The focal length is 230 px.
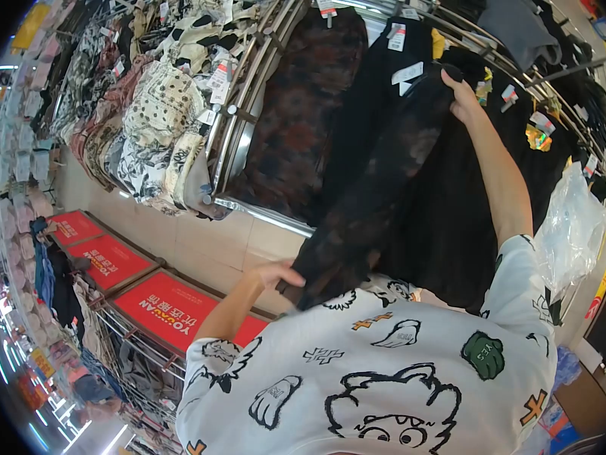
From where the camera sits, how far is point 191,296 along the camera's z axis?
4.602 ft

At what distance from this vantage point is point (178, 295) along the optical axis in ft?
4.426

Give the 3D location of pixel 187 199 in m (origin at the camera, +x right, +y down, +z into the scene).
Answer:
(-0.302, -0.071, 0.551)

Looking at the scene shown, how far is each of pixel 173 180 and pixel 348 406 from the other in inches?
24.19

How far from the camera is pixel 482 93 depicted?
404 millimetres

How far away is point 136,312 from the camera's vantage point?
1027mm

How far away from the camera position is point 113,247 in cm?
151.5

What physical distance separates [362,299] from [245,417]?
11.93 inches

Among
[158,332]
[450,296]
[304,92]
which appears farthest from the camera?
[158,332]

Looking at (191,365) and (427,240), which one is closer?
(191,365)

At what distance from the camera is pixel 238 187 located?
669mm

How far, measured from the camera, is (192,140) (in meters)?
0.538

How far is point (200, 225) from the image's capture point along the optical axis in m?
1.576

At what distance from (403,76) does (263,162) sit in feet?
1.507

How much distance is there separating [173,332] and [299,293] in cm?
104.1

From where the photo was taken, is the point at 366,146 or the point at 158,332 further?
the point at 158,332

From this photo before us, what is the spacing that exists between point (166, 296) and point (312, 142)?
1348mm

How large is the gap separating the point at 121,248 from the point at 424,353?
2174 millimetres

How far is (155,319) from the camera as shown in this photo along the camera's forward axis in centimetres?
106.9

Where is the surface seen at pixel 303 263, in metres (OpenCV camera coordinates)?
(0.000, 0.068, 0.436)

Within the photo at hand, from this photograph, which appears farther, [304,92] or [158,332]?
[158,332]

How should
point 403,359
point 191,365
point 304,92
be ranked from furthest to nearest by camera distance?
point 304,92 → point 191,365 → point 403,359

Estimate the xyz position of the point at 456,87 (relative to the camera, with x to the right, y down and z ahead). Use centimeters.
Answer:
(31.4, -29.0, 33.7)
